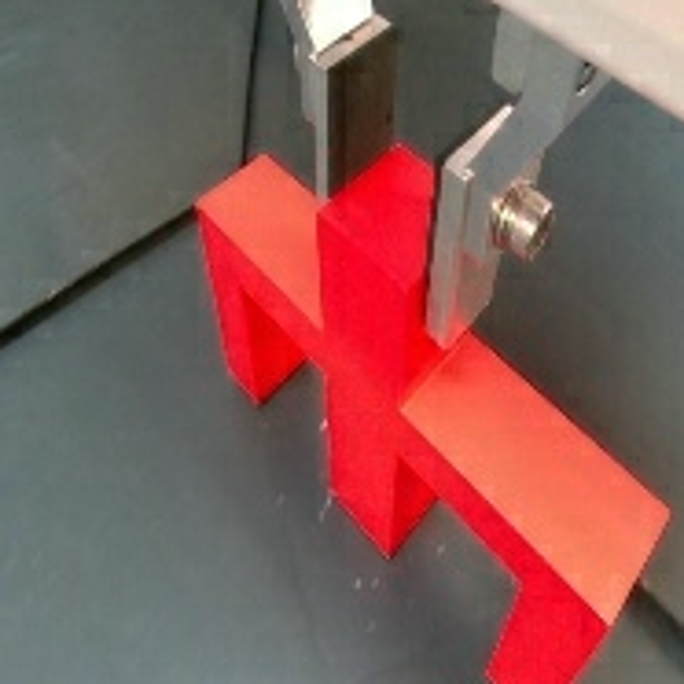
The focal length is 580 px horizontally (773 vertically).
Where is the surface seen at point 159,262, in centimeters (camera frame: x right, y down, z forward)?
(-9.0, -2.9, 28.9)

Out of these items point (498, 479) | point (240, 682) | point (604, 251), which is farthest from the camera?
point (604, 251)

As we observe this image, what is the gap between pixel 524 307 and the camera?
0.719ft

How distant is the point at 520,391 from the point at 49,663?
0.540ft

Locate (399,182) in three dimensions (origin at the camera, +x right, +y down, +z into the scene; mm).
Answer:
(15, -31, 152)

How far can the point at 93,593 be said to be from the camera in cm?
20.1

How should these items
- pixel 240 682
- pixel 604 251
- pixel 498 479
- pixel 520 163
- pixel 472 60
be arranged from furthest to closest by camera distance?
pixel 472 60
pixel 604 251
pixel 240 682
pixel 498 479
pixel 520 163

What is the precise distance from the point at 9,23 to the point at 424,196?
0.215 metres

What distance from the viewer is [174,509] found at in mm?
218

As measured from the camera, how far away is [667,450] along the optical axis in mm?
186

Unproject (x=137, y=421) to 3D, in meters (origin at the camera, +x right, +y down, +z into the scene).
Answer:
(-0.084, 0.025, 0.239)

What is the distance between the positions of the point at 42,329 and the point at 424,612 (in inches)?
7.69

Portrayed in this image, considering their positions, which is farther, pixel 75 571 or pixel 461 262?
pixel 75 571

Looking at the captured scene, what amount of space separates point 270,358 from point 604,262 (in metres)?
0.130

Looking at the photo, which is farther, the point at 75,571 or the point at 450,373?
the point at 75,571

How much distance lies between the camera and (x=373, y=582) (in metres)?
0.200

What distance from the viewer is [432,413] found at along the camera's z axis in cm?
15.6

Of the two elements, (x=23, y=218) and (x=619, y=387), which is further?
(x=23, y=218)

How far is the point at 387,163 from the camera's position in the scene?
0.156m

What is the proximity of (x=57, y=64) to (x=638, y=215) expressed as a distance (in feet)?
0.826

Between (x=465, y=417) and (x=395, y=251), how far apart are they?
0.041m

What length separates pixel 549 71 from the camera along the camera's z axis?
0.094m

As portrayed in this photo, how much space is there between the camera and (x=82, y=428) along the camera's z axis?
238mm
